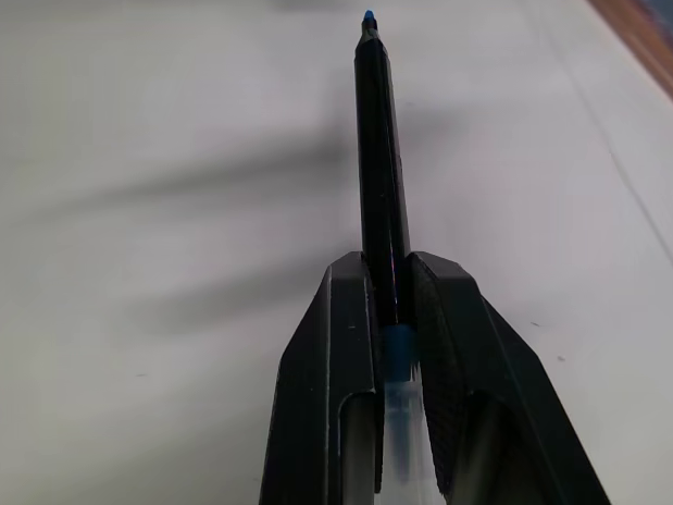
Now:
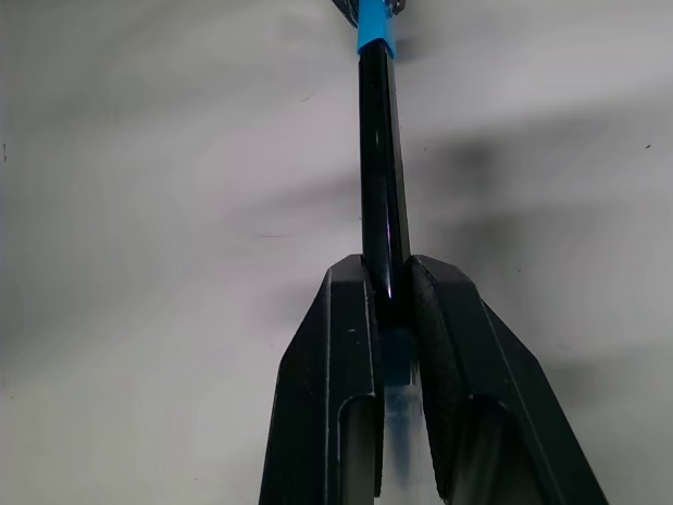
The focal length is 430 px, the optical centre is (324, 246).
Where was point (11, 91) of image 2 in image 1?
out of view
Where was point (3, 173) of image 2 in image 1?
out of view
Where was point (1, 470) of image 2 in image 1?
out of view
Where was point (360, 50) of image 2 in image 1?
moved
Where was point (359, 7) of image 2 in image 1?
out of view
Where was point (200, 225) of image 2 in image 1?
out of view
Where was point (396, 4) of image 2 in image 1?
out of view
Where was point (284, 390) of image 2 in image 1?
on the gripper
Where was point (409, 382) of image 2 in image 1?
on the gripper
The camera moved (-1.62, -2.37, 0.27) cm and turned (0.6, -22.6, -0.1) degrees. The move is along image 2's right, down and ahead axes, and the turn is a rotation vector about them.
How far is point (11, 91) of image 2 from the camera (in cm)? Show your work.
In image 1: out of view, so can't triangulate
Depth ~ 22.8 cm
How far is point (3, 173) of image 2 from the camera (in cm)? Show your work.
In image 1: out of view, so can't triangulate
Depth ~ 20.9 cm
